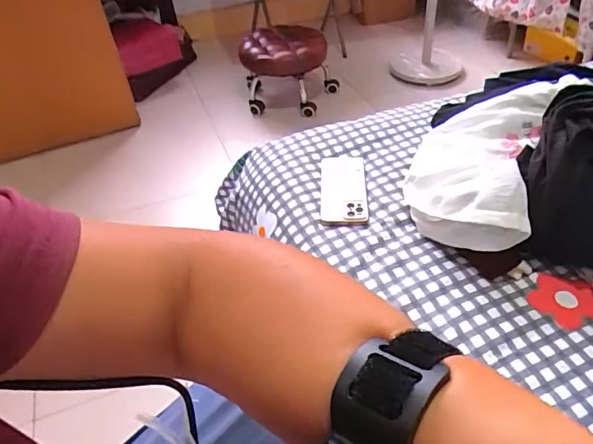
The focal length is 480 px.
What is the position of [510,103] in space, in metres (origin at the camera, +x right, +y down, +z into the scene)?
(0.346, -0.192, 0.750)

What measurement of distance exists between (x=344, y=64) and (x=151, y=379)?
1.959m

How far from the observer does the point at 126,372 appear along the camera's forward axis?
251mm

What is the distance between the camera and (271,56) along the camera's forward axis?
1.670 m

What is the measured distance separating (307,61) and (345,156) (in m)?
0.899

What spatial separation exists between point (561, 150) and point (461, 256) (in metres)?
0.187

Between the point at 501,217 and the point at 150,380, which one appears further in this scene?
the point at 501,217

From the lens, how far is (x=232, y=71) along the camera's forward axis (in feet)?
6.990

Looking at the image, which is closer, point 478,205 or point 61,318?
point 61,318

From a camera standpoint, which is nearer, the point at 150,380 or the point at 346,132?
the point at 150,380

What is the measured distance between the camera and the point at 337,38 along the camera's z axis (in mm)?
2067

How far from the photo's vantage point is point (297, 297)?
215 millimetres

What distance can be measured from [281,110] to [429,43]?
0.754 m

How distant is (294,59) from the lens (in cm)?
166.6

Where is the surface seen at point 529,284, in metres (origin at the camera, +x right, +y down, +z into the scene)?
(0.310, 0.083, 0.617)

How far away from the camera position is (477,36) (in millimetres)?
2151

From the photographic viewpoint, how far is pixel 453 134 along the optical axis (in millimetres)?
760

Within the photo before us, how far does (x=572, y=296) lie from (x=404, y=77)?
1488 millimetres

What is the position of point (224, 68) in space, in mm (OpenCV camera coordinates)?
(-321, -697, 2196)

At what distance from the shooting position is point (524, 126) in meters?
0.722

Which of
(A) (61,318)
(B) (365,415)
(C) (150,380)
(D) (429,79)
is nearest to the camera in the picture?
(B) (365,415)

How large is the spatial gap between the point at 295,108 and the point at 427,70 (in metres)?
0.580

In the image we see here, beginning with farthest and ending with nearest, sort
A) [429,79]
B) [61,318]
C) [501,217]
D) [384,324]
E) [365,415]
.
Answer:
[429,79] → [501,217] → [61,318] → [384,324] → [365,415]
